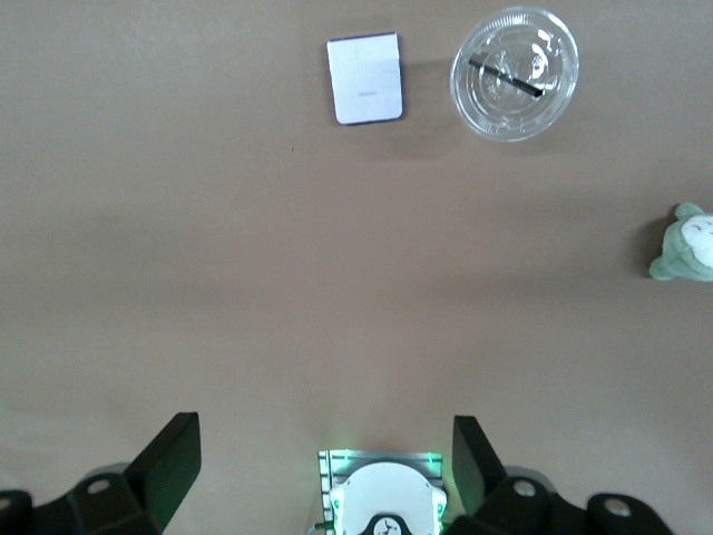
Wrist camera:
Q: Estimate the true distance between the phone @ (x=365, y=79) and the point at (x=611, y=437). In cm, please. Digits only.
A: 61.6
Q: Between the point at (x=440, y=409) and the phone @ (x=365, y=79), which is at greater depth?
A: point at (x=440, y=409)
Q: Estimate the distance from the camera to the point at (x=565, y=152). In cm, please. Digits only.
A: 49.3
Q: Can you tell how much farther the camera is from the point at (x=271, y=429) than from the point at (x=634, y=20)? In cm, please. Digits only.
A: 24.1
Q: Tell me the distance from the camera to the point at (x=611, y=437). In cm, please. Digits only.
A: 64.2
